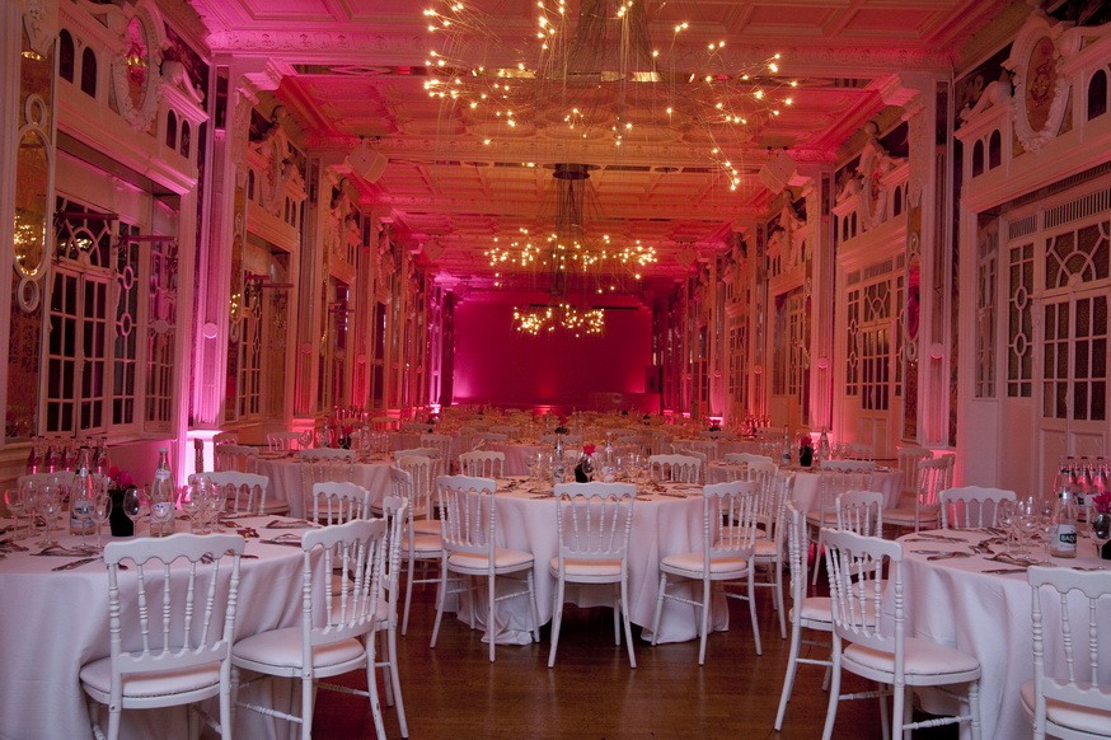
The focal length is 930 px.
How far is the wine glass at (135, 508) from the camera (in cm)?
400.8
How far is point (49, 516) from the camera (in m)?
3.965
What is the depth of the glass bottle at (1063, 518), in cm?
416.0
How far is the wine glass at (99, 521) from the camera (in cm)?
391.8
